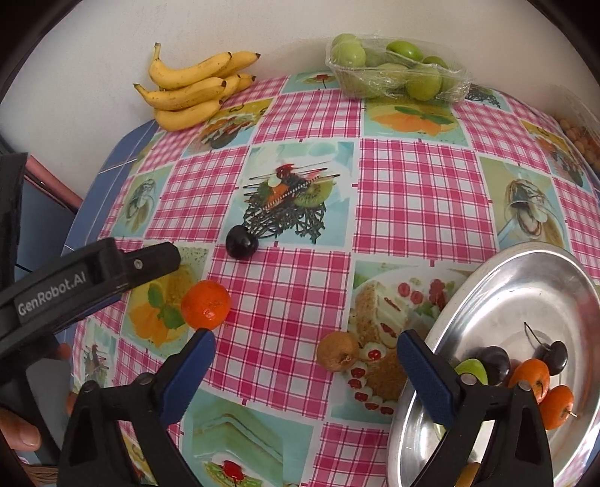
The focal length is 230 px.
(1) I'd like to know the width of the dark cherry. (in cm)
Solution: Approximately 2.7 cm.
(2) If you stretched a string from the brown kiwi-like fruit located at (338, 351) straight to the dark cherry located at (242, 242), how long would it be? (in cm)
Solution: Approximately 10.8 cm.
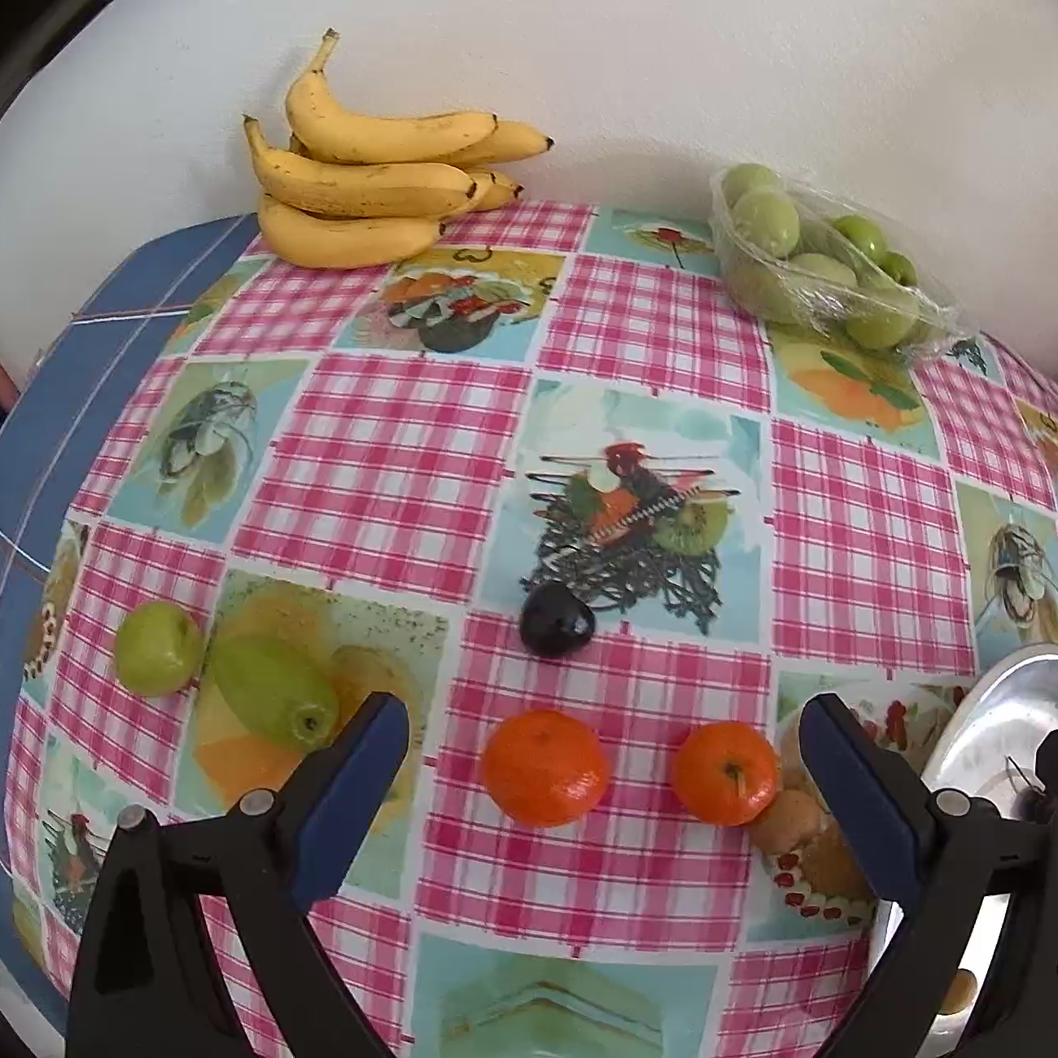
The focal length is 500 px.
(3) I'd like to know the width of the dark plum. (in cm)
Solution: Approximately 2.6 cm.
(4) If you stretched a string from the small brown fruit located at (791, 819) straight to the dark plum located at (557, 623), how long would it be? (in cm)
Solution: Approximately 11.0 cm.
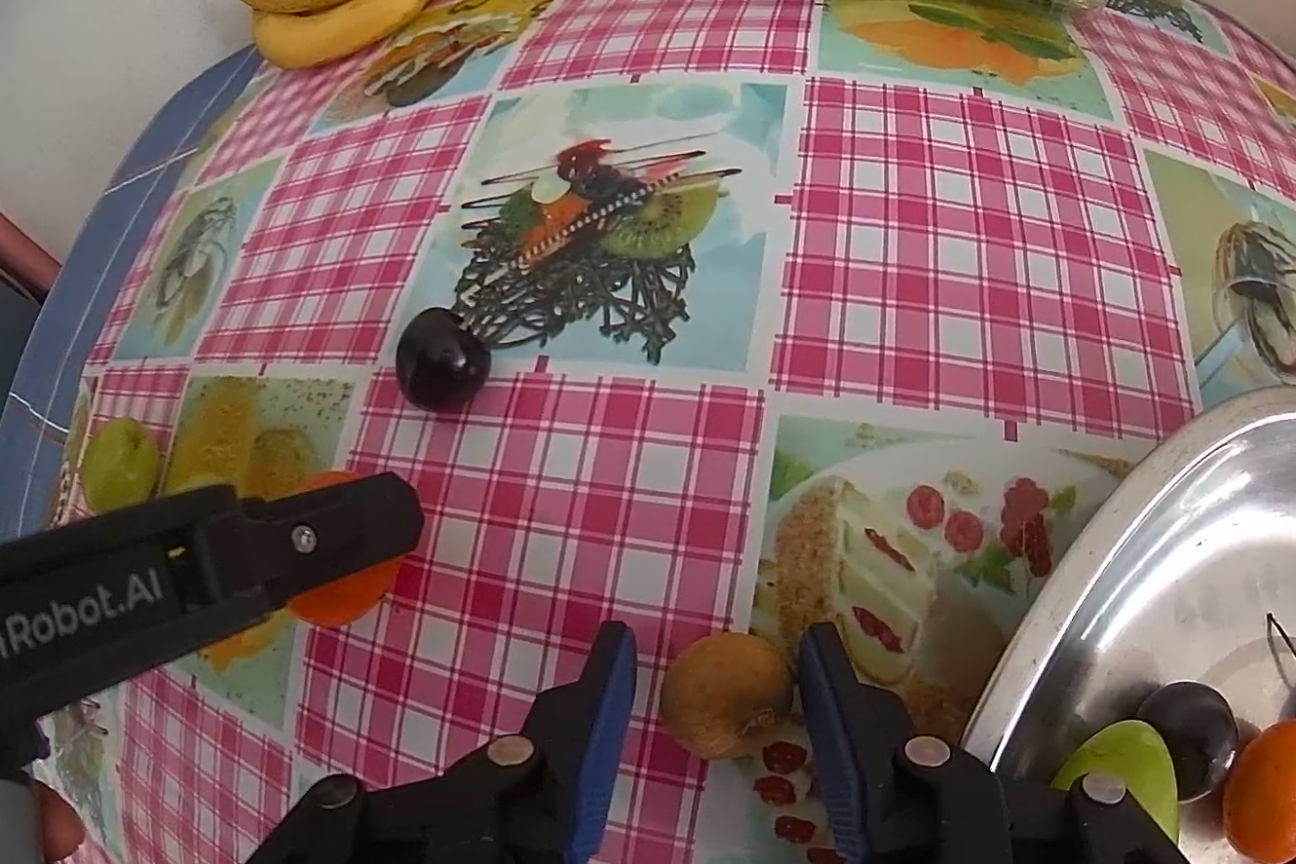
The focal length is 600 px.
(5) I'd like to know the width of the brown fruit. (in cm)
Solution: Approximately 2.6 cm.
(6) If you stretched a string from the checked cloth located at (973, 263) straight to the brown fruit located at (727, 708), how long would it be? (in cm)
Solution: Approximately 13.2 cm.
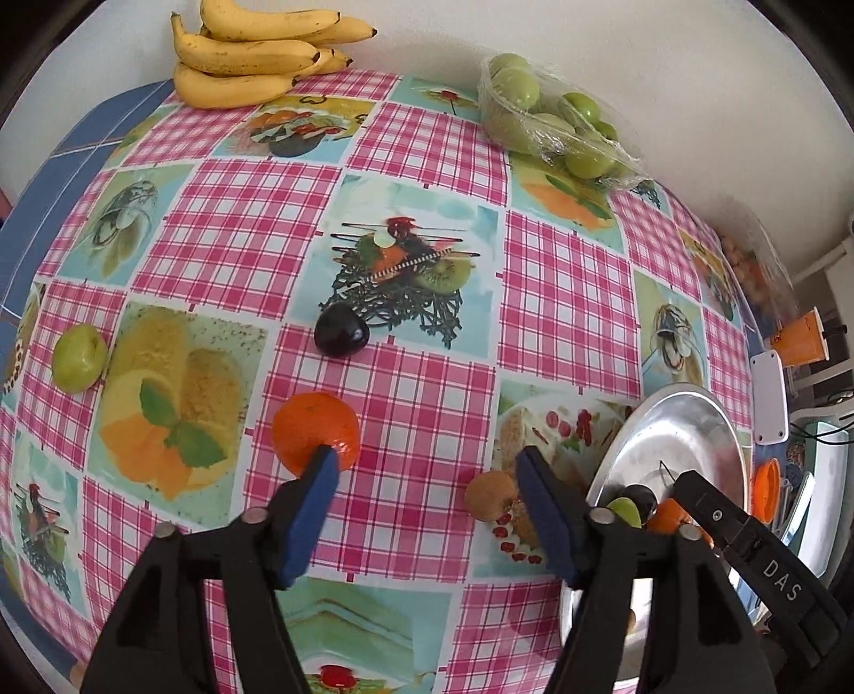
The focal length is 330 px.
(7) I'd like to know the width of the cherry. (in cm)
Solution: Approximately 2.7 cm.
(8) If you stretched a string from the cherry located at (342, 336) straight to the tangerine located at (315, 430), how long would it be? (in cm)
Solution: Approximately 5.0 cm.
